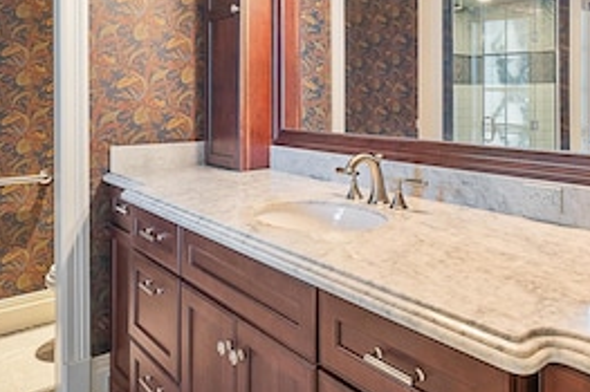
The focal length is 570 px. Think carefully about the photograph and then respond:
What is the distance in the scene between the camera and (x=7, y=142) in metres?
3.15

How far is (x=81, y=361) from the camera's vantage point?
8.26ft

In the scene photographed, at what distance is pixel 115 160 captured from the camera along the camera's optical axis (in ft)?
7.97

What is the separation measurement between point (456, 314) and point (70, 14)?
1.92 m

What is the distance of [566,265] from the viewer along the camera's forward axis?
1.11 m

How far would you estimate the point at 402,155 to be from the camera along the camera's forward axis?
1918mm

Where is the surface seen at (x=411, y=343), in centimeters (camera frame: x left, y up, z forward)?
(-20, -24, 100)

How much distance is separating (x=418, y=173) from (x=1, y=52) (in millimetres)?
2372

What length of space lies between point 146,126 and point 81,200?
1.29ft

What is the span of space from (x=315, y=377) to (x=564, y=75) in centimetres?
97

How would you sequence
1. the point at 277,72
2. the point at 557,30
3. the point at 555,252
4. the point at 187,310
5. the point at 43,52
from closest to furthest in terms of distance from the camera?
1. the point at 555,252
2. the point at 557,30
3. the point at 187,310
4. the point at 277,72
5. the point at 43,52

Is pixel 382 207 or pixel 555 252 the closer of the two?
pixel 555 252

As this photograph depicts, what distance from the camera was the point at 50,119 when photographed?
328cm

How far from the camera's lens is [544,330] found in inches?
33.0

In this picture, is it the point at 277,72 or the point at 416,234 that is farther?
the point at 277,72

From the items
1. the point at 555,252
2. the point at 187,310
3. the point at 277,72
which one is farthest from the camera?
the point at 277,72

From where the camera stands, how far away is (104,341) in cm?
258

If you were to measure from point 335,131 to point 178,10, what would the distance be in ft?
3.01

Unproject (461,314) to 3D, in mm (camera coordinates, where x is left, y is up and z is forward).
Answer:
(-260, -175, 901)

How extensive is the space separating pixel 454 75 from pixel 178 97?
4.28 ft

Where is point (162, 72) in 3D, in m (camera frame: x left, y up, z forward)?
(0.56, 0.55, 2.50)

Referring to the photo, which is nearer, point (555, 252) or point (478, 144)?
point (555, 252)

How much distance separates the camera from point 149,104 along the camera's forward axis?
2489 mm
